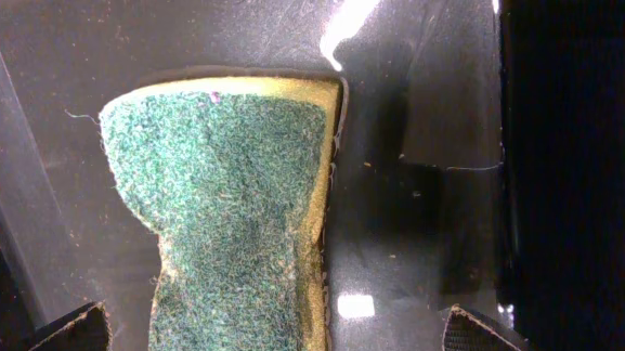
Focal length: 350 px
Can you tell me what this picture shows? A worn scrubbing sponge with a green top and yellow base lies on a dark, shiny surface scattered with bits of debris, with dark gripper tips at the bottom edge.
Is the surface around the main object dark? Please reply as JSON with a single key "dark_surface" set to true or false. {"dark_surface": true}
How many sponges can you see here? There is one sponge.
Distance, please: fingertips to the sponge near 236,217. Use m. 0.030 meters
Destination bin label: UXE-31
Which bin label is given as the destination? UXE-31
